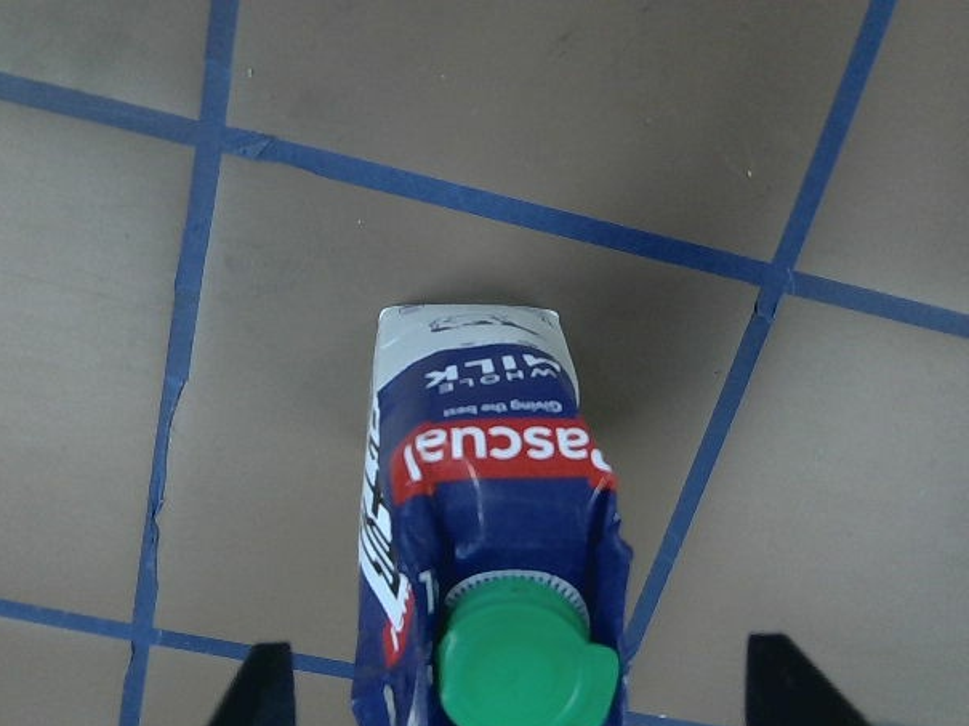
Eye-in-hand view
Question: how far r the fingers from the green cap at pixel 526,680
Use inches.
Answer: 0.8 in

